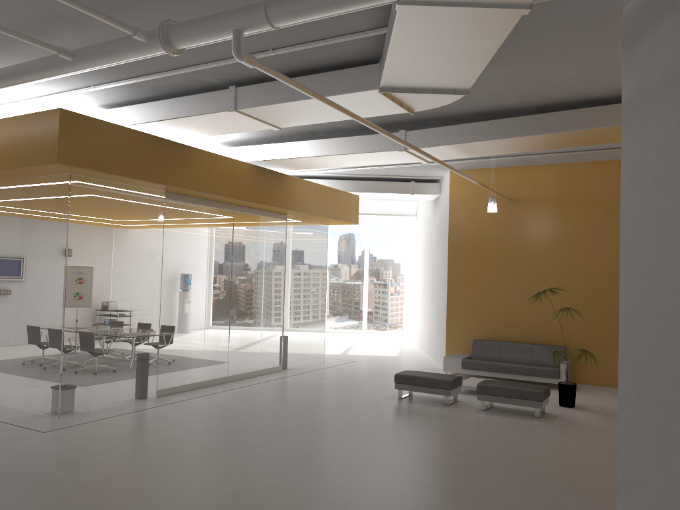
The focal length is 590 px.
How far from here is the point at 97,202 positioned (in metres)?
8.35

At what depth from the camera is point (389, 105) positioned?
23.6 feet

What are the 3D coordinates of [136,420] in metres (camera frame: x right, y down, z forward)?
(-2.71, 2.21, 7.85)

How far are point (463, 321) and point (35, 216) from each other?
874cm

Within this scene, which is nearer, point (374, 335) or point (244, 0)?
point (244, 0)

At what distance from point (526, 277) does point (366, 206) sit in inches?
353

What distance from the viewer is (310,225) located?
13.2 metres

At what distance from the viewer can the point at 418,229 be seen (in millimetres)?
18227

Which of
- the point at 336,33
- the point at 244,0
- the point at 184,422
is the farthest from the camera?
the point at 184,422

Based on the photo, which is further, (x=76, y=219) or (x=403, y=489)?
(x=76, y=219)

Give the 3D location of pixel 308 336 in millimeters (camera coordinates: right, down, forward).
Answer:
(-707, 1824, 13208)

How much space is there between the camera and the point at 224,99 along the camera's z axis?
7701mm

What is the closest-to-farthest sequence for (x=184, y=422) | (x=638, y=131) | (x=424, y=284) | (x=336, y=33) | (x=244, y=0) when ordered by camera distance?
(x=638, y=131) < (x=244, y=0) < (x=336, y=33) < (x=184, y=422) < (x=424, y=284)

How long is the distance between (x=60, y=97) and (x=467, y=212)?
8390mm

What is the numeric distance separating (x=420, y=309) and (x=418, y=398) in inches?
299

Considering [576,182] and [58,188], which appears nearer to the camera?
[58,188]

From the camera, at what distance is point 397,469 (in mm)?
6175

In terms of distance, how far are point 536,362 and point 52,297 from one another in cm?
885

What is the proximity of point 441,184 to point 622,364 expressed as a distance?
9.62 meters

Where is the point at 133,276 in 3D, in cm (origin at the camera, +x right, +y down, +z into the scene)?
(-312, 33, 892)

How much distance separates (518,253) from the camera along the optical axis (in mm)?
12569

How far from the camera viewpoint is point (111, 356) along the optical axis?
8577 mm

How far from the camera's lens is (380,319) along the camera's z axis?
21.3 metres
